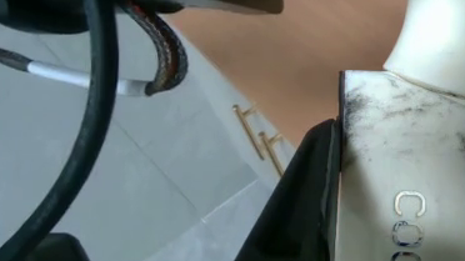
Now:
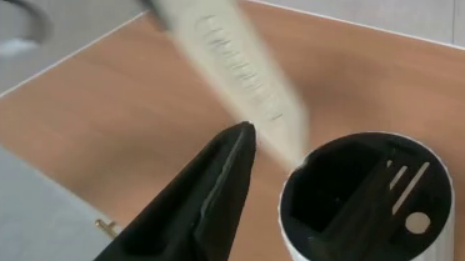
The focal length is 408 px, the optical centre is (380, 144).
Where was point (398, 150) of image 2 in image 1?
out of view
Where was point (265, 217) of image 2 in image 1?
hidden
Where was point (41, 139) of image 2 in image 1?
[192, 12]
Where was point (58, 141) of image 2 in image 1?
[207, 18]
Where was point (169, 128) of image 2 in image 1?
[319, 26]
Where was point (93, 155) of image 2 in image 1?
[240, 39]
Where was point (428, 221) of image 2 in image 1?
out of view
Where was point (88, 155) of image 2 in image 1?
[235, 38]
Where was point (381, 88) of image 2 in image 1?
out of view
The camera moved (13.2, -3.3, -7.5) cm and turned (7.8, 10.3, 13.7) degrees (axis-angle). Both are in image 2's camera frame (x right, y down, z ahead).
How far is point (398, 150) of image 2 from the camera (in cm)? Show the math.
Match in image 1: out of view, so can't triangulate
Depth by eye ≈ 37.1 cm
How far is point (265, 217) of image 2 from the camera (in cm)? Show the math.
Match in image 1: hidden, so can't triangulate
Depth by eye ≈ 58.0 cm
